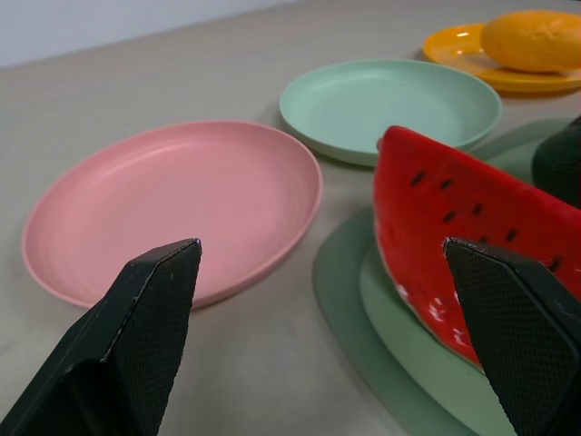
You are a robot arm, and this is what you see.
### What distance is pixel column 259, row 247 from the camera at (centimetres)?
21.8 centimeters

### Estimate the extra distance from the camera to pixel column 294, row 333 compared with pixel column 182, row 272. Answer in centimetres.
9.2 centimeters

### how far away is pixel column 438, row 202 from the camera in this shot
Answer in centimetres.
15.0 centimeters

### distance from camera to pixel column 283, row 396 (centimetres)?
15.7 centimeters

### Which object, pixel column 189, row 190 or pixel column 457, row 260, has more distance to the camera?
Pixel column 189, row 190

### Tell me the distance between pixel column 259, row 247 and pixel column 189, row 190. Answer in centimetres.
8.5 centimeters

